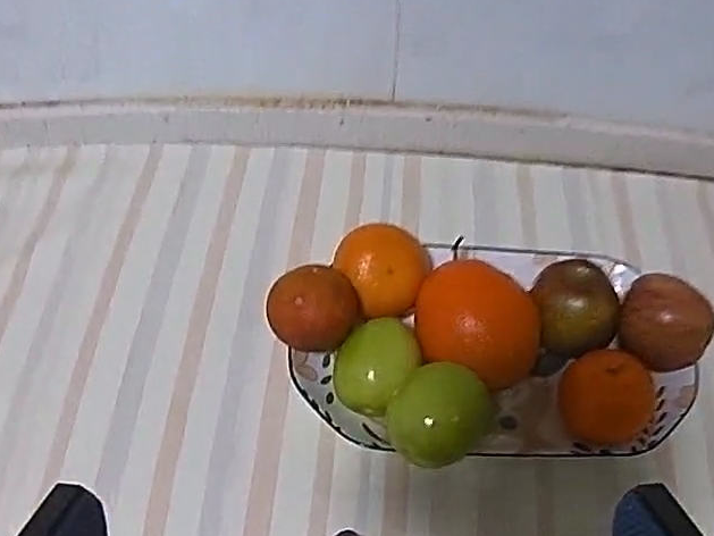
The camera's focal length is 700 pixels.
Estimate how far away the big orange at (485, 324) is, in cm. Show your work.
Physical size ≈ 8.0 cm
Endpoints: (418, 293), (539, 350)
Size in the image = √((539 − 418)² + (350 − 293)²) = 134 px
Depth = focal length × physical size ÷ size in the image = 700 × 8.0 ÷ 134 = 41.8 cm
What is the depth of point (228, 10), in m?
0.48
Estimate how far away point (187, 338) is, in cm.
47.2
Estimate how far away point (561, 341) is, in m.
0.43
